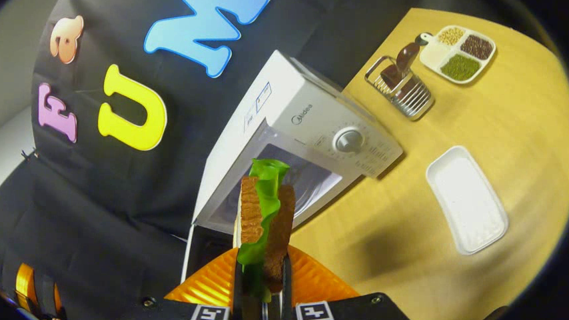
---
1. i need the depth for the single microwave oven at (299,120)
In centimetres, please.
around 25.8cm
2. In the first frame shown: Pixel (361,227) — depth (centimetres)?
around 35.8cm
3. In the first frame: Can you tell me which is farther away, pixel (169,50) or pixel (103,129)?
pixel (103,129)
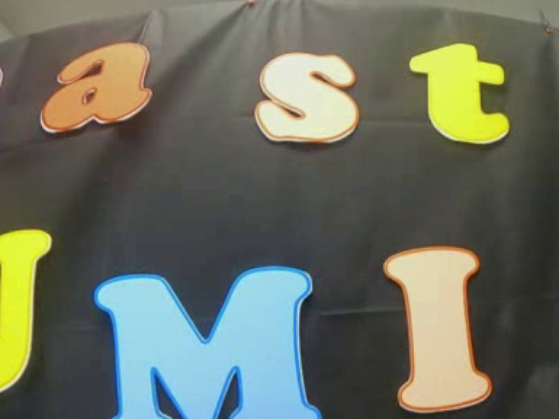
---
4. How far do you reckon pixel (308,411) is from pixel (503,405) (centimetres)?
around 32.5cm
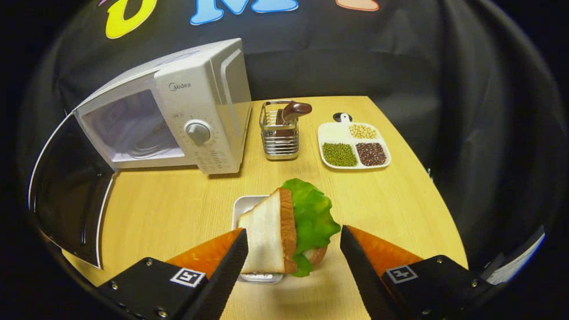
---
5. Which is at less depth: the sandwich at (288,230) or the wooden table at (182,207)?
the sandwich
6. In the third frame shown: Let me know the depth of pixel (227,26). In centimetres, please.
around 38.1cm
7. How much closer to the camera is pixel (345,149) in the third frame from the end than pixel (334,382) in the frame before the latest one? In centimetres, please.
35.8cm
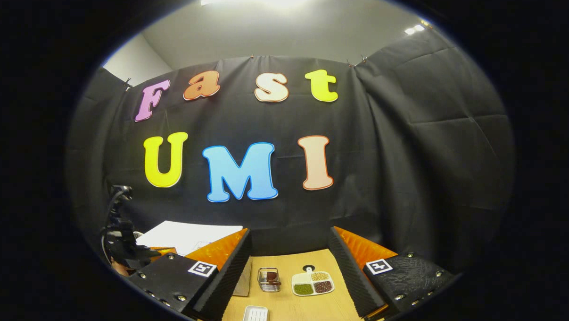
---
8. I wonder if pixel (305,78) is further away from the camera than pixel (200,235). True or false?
true
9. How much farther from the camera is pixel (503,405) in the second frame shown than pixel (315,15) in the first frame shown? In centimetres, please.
18.2cm
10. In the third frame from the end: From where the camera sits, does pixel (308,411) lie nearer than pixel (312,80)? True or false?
true
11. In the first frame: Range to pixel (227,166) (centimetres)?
around 32.0cm
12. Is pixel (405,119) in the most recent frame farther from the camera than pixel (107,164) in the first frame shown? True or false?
false
